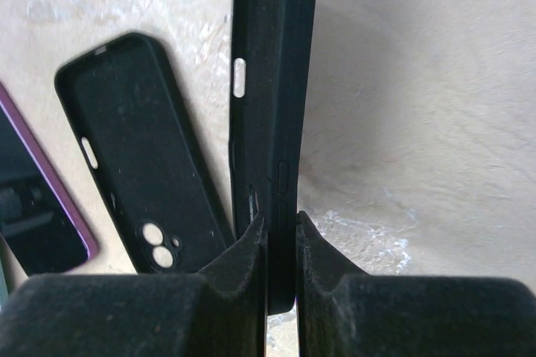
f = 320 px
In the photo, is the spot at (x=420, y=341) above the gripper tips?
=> No
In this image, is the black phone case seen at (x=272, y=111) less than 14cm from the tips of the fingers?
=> Yes
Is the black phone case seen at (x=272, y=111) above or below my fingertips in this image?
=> Above
